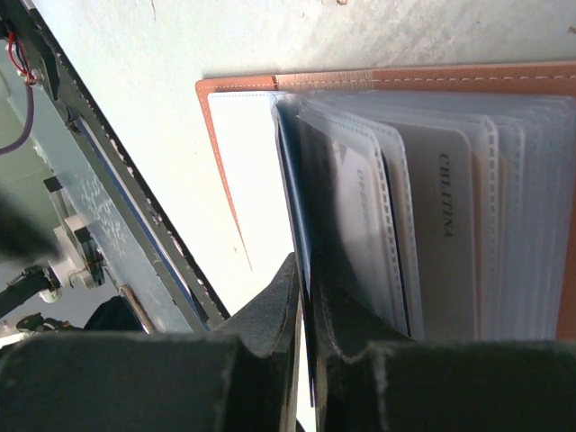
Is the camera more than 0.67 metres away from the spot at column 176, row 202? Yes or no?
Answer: no
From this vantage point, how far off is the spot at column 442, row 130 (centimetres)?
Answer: 6.4 centimetres
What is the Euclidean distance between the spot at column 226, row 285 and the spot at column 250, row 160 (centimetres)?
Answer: 13.8 centimetres
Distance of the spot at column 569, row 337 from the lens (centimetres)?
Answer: 8.3 centimetres
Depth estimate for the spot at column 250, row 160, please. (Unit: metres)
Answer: 0.166 metres
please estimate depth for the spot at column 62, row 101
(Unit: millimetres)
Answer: 414 millimetres
